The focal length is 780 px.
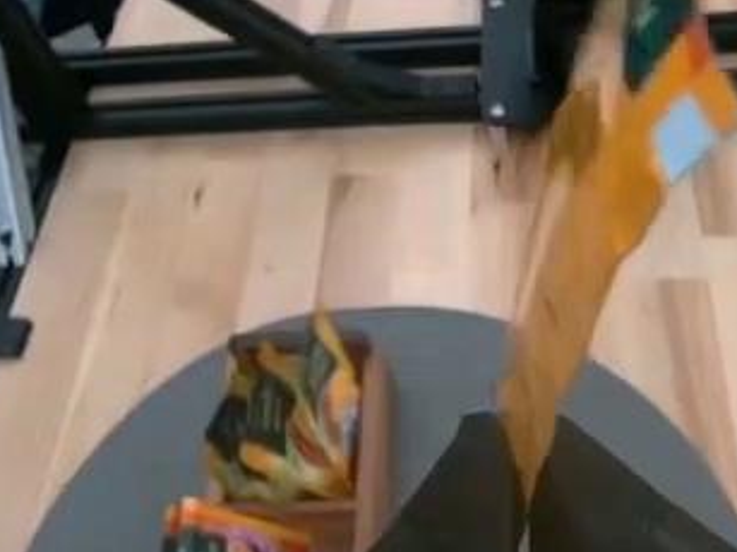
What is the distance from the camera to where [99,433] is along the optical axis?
445 mm

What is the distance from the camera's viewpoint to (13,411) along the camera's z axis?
1.522 ft

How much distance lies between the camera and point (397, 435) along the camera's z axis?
410mm

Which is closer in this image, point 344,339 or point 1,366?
point 344,339

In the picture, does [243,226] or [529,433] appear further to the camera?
[243,226]

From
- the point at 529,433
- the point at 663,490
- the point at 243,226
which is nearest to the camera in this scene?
the point at 529,433

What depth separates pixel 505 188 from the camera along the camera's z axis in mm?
493

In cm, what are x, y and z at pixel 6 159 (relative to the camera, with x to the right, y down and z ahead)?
(-23.0, -7.4, 51.8)

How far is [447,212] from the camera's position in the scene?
1.608 feet

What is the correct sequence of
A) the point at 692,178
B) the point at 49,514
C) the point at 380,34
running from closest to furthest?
the point at 49,514 < the point at 692,178 < the point at 380,34

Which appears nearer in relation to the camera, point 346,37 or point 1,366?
point 1,366

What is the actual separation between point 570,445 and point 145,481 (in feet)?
1.224

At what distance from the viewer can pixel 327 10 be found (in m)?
0.617

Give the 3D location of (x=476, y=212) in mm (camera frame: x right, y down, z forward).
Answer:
(69, -40, 486)

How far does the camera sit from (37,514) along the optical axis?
42.4 cm

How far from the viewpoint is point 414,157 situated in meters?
0.521

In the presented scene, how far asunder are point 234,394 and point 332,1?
37.5 cm

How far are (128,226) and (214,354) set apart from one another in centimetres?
12.5

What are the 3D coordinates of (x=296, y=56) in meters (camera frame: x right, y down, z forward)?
(-0.044, -0.137, 0.498)

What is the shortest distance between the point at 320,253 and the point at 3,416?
0.207 meters

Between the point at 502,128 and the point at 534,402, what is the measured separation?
450 mm

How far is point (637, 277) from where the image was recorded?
44.1 centimetres
